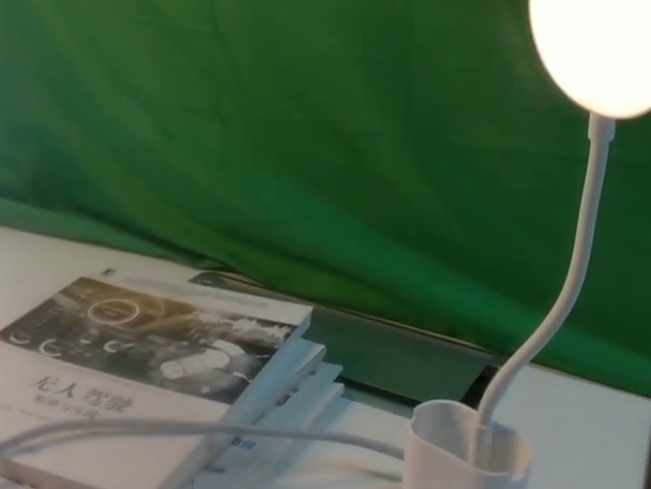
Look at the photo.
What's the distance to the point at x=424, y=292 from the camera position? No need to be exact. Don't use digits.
seventy-eight centimetres

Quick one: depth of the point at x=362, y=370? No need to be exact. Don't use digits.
seventy-three centimetres

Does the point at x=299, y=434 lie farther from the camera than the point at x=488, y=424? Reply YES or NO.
YES

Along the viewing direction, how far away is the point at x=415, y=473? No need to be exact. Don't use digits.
fifty-two centimetres

